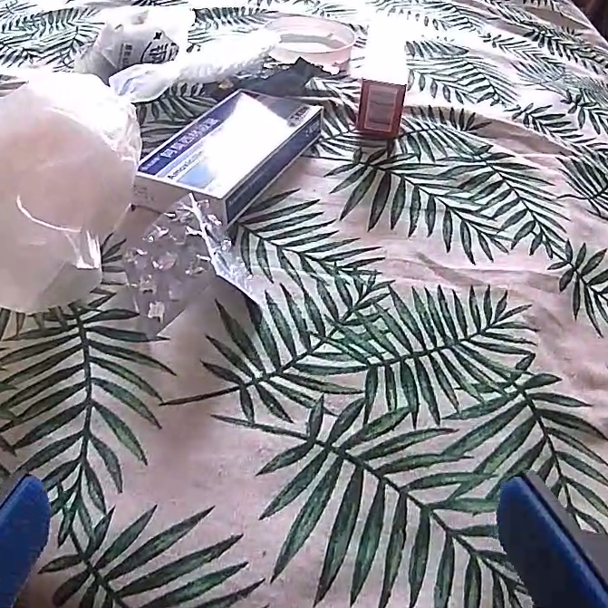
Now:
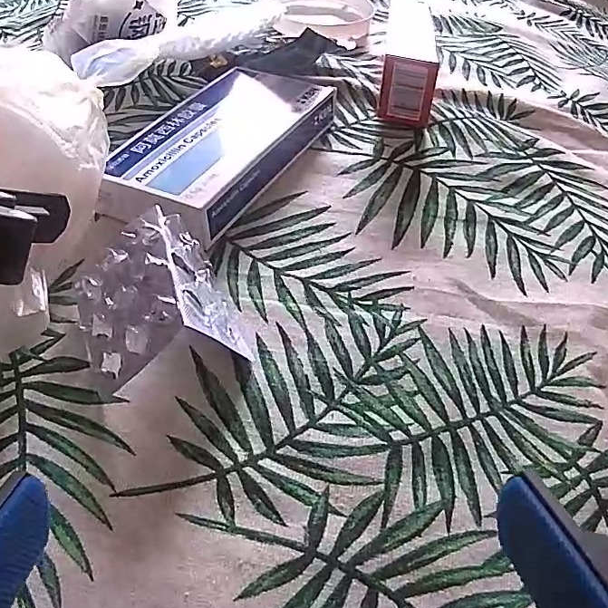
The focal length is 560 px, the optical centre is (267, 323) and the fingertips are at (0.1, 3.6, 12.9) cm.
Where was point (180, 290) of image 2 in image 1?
[212, 252]
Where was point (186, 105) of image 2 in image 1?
[201, 120]
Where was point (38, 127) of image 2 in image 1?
[91, 130]
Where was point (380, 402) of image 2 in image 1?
[359, 338]
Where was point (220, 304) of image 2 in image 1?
[238, 268]
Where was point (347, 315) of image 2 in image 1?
[333, 278]
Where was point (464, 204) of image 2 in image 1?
[426, 197]
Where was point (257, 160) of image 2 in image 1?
[261, 164]
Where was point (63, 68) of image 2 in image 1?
[104, 87]
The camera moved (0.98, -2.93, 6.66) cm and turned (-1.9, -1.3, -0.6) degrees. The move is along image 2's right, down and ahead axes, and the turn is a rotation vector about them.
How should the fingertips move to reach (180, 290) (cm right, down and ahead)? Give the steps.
Same point in image 1: (212, 252)
Lens distortion: small
Corrected for the turn = (212, 252) rotated by (1.9, 1.3, 0.6) degrees = (225, 233)
Parallax in y = 233 - 290 = -57 px
Pixels from centre = 233 - 323 = -90 px
Depth = (focal length · move down - pixels from centre · move ahead) / parallax = (560 · (-2.93) - (-90) · 6.66) / (-57) = (-1640.8 - (-599.4)) / (-57) = -1041.4 / (-57) = 18.3 cm
Right of the camera = (x - centre x) · depth / focal length = (180 - 267) · 18.3 / 560 = -2.8 cm
Down from the camera = (y - centre y) · depth / focal length = (290 - 323) · 18.3 / 560 = -1.1 cm
Offset = (right, down, depth) - fingertips = (-2.8, -1.1, 18.3) - (0.1, 3.6, 12.9) = (-2.9, -4.7, 5.4) cm
Between the fingers? no
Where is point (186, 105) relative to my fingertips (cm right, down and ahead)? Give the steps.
Same point in image 1: (201, 120)
Lens distortion: too large to triangulate
Depth by eye ≈ 28.2 cm
Right of the camera ≈ -4.4 cm
Down from the camera ≈ -11.7 cm
Offset = (right, down, depth) - fingertips = (-4.4, -11.7, 28.2) - (0.1, 3.6, 12.9) = (-4.5, -15.3, 15.3) cm
Between the fingers? no
